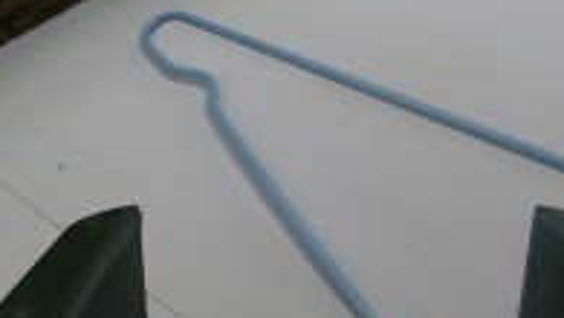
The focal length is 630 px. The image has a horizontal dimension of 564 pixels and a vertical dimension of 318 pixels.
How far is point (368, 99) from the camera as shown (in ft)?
0.892

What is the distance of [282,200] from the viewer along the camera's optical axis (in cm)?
23.4

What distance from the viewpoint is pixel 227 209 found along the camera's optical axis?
23.6 cm

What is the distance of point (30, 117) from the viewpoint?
29.0 centimetres

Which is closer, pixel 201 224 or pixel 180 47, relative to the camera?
pixel 201 224

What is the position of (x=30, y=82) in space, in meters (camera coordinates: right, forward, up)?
(-0.123, 0.309, 0.037)

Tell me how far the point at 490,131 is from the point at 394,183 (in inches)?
1.76

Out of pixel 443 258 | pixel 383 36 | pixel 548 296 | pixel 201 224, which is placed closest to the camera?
pixel 548 296

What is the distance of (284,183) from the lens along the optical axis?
24.2 cm

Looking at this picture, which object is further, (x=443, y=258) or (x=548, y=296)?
(x=443, y=258)

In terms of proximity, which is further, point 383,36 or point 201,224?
point 383,36

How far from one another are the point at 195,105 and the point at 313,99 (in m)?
0.053

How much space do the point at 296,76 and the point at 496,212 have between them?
11.2 cm

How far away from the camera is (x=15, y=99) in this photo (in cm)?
30.0

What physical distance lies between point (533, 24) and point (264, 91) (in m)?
0.129

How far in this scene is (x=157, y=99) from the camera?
288 millimetres

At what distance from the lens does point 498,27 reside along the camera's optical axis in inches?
11.78

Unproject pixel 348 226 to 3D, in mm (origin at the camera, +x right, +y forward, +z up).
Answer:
(24, 224, -25)

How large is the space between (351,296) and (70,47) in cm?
20.7

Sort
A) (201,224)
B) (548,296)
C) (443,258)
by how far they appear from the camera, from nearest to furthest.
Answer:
(548,296), (443,258), (201,224)

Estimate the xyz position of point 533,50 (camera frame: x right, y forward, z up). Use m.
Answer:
(0.111, 0.284, 0.047)

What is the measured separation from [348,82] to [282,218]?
7.9 centimetres

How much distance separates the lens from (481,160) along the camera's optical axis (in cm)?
24.0
